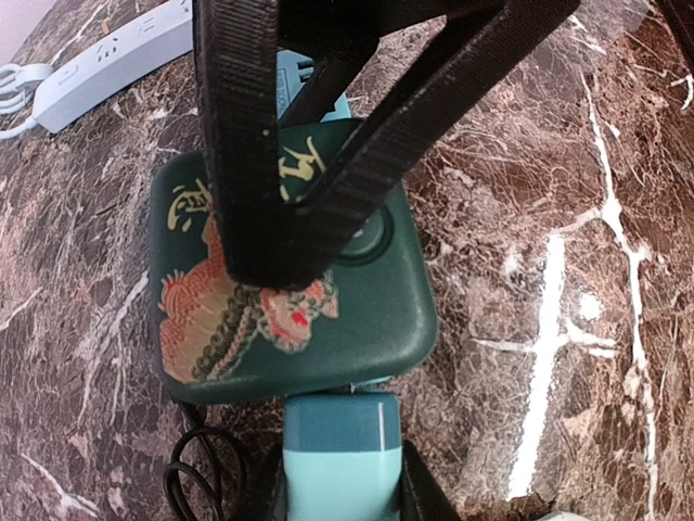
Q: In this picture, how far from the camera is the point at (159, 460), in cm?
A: The distance from the camera to the point at (159, 460) is 14.4 centimeters.
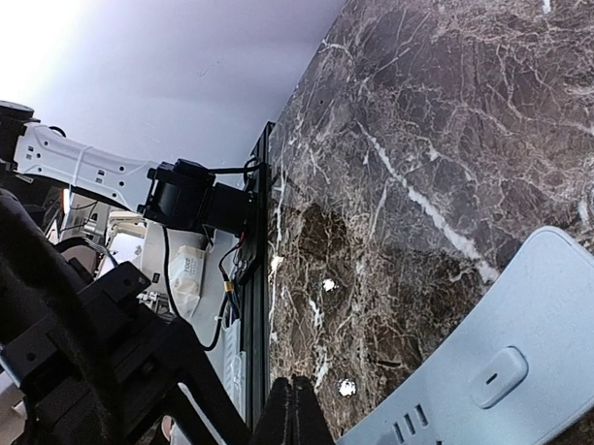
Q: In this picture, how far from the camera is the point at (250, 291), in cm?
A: The distance from the camera to the point at (250, 291) is 38.6 centimeters.
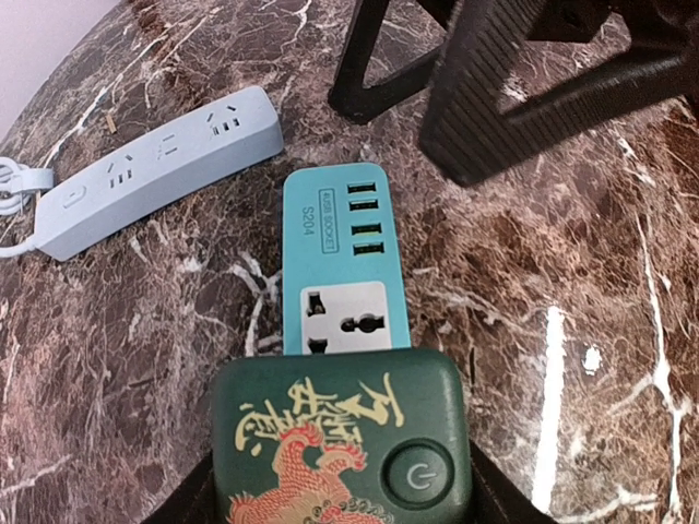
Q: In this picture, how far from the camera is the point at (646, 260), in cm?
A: The distance from the camera to the point at (646, 260) is 17.1 centimeters.
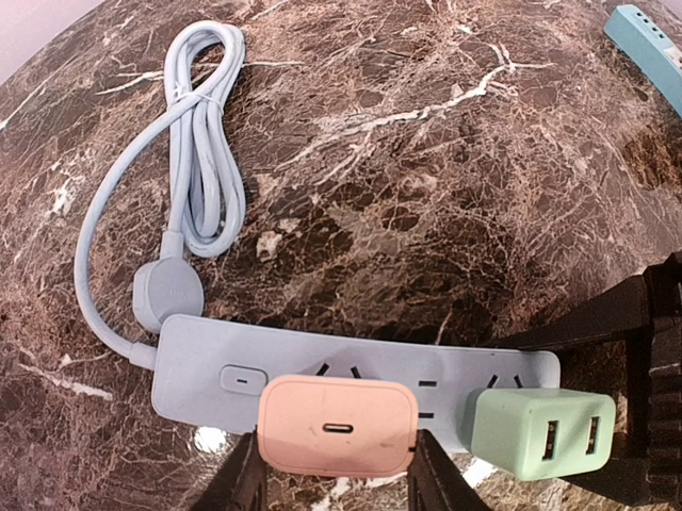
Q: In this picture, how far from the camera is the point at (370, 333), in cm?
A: The distance from the camera to the point at (370, 333) is 17.2 centimeters.
